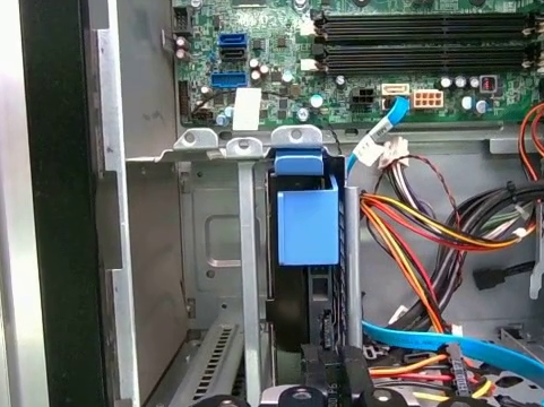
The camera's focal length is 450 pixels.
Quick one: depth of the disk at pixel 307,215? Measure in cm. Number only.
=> 15.4
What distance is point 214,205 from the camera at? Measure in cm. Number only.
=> 31.3
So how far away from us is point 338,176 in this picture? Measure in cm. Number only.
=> 16.5
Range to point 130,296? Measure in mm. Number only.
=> 152
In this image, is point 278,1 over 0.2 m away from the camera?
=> yes
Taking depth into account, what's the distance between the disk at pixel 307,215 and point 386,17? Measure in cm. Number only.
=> 18.1
